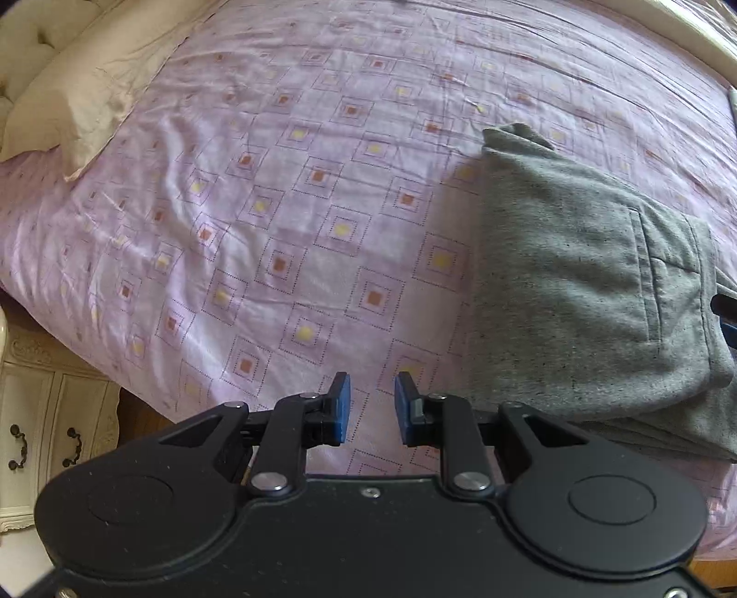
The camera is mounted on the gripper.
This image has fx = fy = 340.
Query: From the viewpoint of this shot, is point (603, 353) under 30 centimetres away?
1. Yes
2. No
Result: 1
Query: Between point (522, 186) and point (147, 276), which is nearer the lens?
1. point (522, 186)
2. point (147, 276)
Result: 1
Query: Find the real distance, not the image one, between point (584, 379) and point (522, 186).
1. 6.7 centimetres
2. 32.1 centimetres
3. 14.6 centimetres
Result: 3
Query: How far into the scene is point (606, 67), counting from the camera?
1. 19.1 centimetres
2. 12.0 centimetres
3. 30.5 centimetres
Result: 3
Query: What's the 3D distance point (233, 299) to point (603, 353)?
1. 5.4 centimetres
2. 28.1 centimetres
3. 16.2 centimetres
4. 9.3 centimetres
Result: 2
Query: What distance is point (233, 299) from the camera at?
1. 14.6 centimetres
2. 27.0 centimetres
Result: 2
